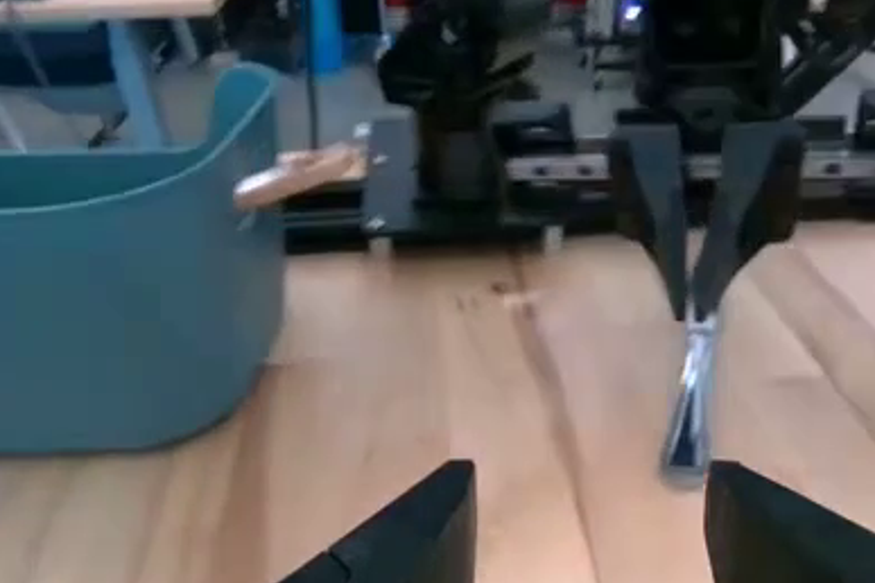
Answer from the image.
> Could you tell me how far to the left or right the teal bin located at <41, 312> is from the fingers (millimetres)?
Approximately 180 millimetres to the left.
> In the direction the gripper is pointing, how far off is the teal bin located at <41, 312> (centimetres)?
The teal bin located at <41, 312>: 14.8 centimetres.
